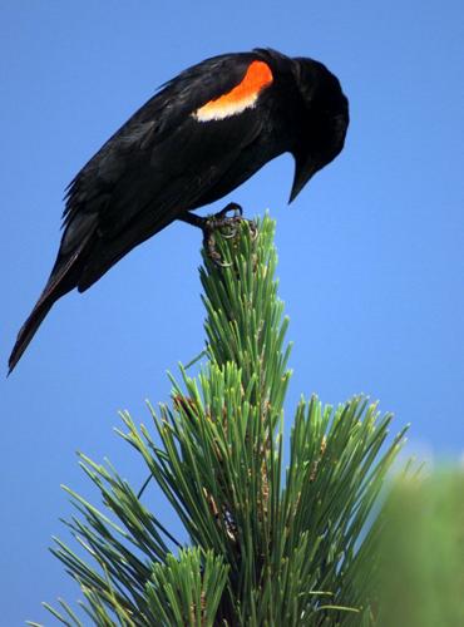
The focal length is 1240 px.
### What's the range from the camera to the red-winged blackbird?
about 0.556 m

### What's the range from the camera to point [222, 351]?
about 0.365 m

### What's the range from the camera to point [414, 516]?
about 0.240 m

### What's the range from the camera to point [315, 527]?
about 0.331 m

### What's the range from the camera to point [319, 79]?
about 0.609 m

